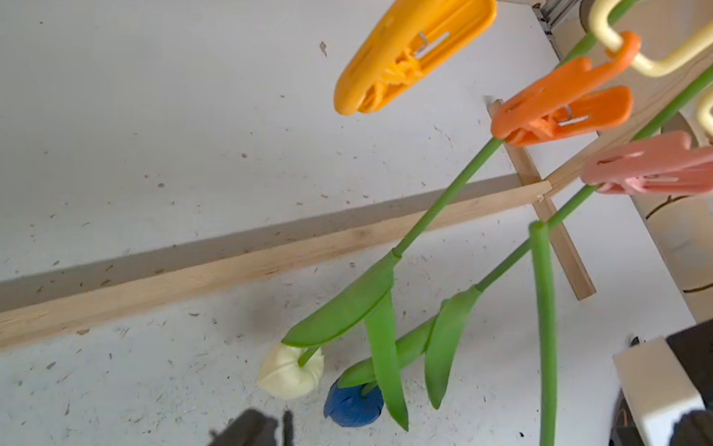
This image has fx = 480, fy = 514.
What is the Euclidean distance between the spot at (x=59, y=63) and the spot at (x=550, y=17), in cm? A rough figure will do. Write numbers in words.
Seventy-five centimetres.
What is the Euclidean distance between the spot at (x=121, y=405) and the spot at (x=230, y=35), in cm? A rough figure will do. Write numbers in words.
Thirty-three centimetres.
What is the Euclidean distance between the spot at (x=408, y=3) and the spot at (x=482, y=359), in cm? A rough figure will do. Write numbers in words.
Forty-two centimetres.
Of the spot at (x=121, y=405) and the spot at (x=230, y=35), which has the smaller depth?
The spot at (x=121, y=405).
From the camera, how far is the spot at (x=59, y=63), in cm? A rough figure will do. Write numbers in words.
Forty-five centimetres.
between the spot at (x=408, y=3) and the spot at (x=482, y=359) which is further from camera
The spot at (x=482, y=359).
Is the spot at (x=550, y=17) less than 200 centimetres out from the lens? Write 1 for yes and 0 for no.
1
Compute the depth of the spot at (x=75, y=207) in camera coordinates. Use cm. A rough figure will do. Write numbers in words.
Forty-two centimetres.
